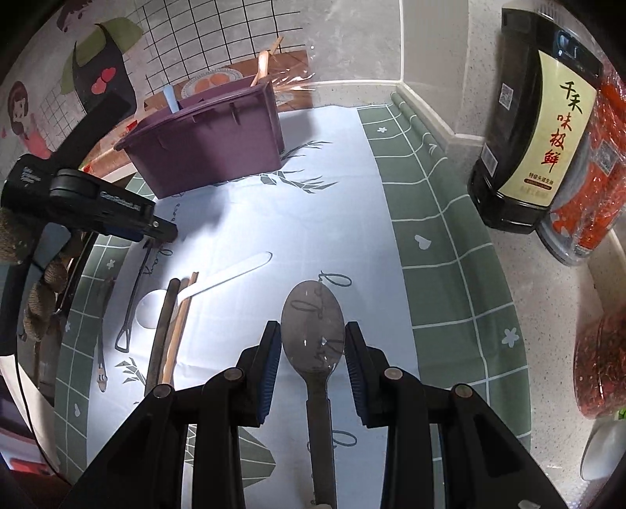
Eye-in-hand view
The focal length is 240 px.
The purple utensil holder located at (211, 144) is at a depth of 8.6 inches.
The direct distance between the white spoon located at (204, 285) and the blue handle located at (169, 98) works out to 10.0 inches.
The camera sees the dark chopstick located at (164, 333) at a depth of 6.6 inches.
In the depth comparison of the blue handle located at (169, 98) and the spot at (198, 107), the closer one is the spot at (198, 107).
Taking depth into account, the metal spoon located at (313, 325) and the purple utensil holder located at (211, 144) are 8.6 inches apart.
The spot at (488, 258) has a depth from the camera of 5.7 inches.
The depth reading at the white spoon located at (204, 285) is 7.5 inches.
